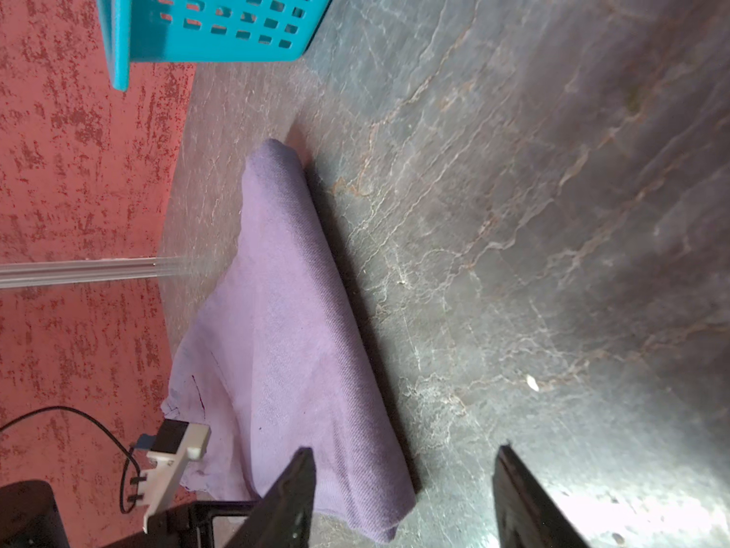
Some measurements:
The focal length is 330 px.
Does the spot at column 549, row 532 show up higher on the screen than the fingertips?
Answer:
no
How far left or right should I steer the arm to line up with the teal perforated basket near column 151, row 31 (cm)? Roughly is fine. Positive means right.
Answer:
-12
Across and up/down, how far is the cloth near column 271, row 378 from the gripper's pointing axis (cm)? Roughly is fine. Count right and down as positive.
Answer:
-11, 10
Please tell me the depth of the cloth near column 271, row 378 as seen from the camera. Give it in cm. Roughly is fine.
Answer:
27
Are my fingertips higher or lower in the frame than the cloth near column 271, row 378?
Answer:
lower
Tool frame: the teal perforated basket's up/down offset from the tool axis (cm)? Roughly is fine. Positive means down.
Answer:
-12
